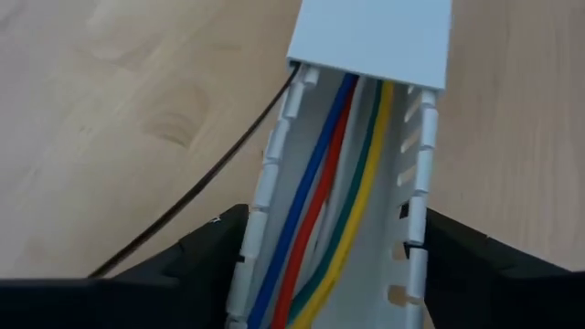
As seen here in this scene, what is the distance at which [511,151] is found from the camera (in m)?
0.140

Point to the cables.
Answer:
[331,197]

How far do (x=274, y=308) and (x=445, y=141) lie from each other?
108 millimetres

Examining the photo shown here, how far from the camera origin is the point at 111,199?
0.433 ft

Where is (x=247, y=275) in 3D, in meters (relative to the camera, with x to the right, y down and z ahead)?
(-0.013, 0.030, 0.083)

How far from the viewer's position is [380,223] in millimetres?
127

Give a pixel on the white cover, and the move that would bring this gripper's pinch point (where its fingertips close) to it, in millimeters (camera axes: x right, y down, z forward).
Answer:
(374, 37), offset (17, -63, -10)

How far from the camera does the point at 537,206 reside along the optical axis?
0.432ft

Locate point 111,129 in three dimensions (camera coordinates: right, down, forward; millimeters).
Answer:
(-88, -18, 142)

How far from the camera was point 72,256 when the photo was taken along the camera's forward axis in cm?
12.5

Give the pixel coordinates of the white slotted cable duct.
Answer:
(375, 247)

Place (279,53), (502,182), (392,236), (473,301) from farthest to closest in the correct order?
(279,53), (502,182), (392,236), (473,301)

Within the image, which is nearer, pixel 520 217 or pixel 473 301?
pixel 473 301

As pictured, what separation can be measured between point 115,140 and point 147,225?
45 millimetres

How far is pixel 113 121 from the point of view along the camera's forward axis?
0.143 meters

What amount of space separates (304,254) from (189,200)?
0.056m

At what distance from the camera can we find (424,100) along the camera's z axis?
0.098 meters

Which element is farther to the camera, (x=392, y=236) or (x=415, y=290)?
(x=392, y=236)

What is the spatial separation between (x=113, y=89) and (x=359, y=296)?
153 millimetres

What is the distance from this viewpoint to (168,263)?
63 mm
